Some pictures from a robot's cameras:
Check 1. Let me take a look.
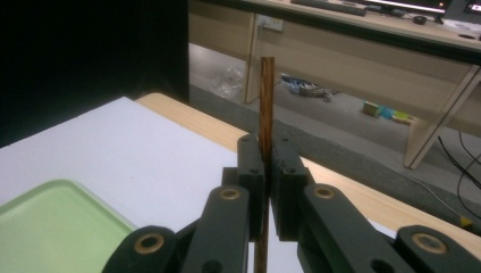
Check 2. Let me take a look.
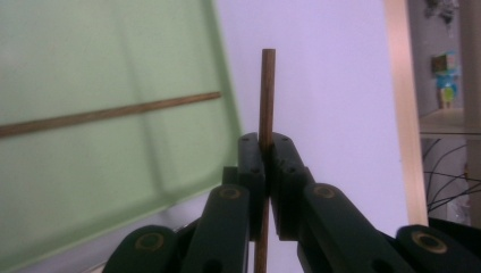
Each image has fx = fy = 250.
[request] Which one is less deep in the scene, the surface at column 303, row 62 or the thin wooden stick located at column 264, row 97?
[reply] thin wooden stick located at column 264, row 97
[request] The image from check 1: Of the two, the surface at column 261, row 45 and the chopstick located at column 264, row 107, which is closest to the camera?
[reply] chopstick located at column 264, row 107
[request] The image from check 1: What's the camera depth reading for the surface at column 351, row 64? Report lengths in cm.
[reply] 144.3
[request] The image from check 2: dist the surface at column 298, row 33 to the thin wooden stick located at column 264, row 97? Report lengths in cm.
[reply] 15.7
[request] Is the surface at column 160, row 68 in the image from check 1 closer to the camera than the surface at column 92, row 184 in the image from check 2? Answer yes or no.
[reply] No
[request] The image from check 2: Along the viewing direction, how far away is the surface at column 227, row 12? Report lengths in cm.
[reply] 18.8
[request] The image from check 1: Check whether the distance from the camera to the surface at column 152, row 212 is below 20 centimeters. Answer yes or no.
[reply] No
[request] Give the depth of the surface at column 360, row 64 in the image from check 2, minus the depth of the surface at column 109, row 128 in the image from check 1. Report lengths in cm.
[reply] -27.3
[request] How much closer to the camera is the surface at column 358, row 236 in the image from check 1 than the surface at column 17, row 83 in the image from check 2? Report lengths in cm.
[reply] 7.2
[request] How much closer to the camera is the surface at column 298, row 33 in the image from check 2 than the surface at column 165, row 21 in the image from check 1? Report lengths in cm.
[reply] 85.2
